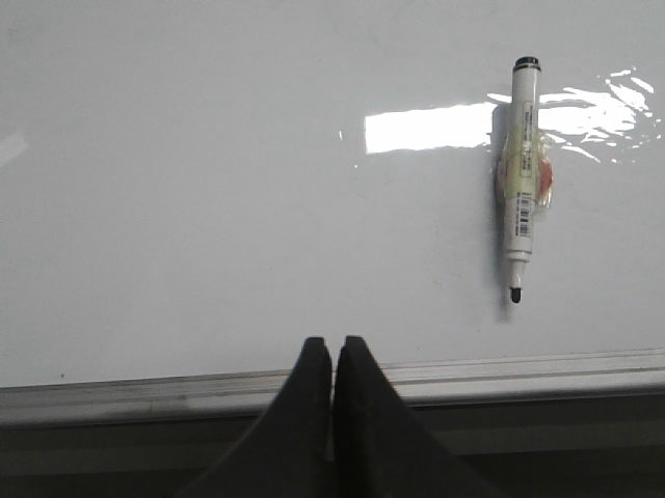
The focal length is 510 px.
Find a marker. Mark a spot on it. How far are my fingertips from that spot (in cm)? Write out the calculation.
Where the fingertips would meet: at (331, 373), depth ~ 11.6 cm
Marker: at (521, 192), depth ~ 26.9 cm
Ahead = object depth - fingertip depth = 26.9 - 11.6 = 15.3 cm
Right of the fingertips ~ 9.9 cm
Down from the fingertips ~ -5.2 cm
Straight-line distance = sqrt(ahead**2 + right**2 + down**2) = sqrt(15.3**2 + 9.9**2 + (-5.2)**2) = 19.0 cm
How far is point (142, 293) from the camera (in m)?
0.282
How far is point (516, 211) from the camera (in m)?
0.268
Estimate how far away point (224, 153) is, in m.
0.307
